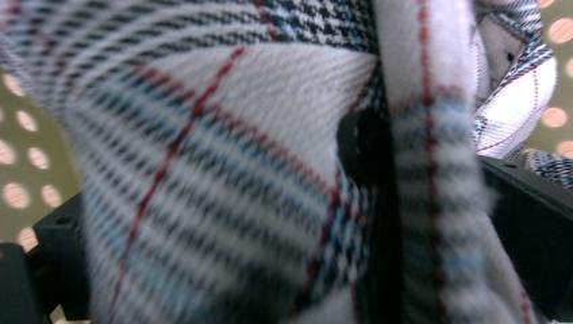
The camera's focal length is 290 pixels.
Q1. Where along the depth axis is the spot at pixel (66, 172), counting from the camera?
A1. Somewhere near 12.2 centimetres.

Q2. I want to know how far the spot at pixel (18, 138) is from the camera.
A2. Close to 10.4 centimetres.

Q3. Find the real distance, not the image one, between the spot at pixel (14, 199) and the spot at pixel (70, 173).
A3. 3.0 centimetres or so.

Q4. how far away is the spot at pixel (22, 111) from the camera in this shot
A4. The camera is 10.9 centimetres from the spot at pixel (22, 111).

